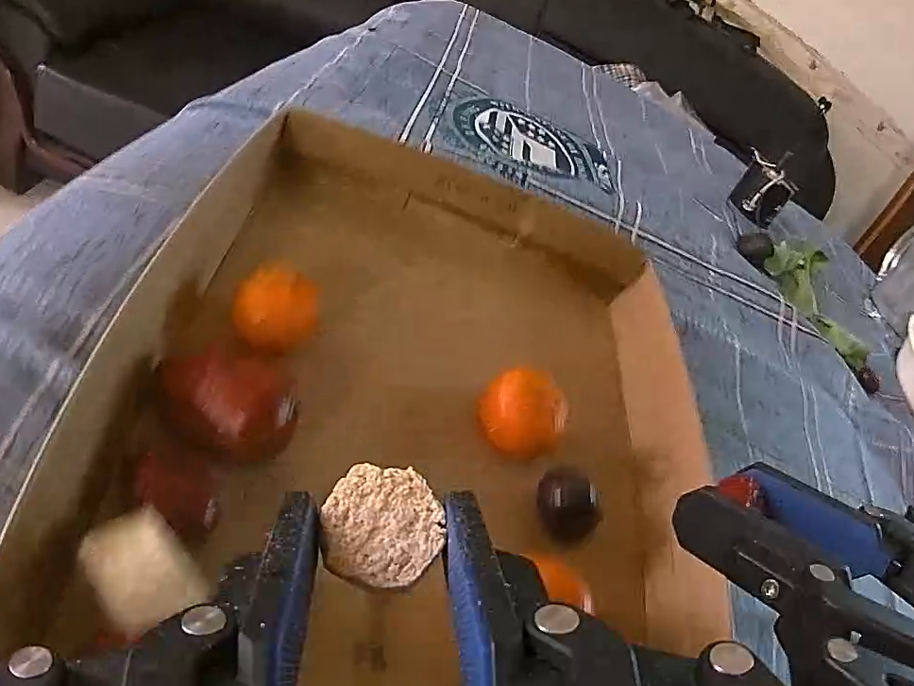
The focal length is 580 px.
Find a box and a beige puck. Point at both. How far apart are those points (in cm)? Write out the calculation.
Box: pixel (666, 382), depth ~ 23.7 cm
Beige puck: pixel (383, 534), depth ~ 11.5 cm
Difference in the image plane ~ 12.9 cm
Depth difference = 23.7 - 11.5 = 12.2 cm
Total distance = sqrt(difference in the image plane**2 + depth difference**2) = sqrt(12.9**2 + 12.2**2) = 17.8 cm
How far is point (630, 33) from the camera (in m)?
1.100
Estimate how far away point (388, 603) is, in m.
0.161
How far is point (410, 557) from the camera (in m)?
0.113
